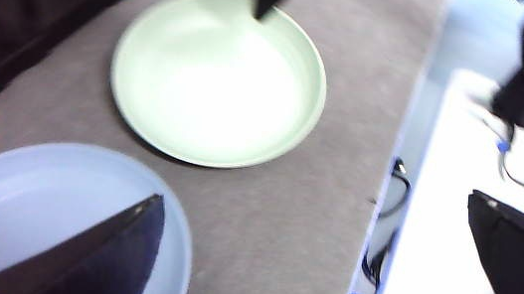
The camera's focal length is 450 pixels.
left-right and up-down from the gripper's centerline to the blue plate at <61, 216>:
20 cm left, 12 cm down
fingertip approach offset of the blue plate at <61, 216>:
19 cm
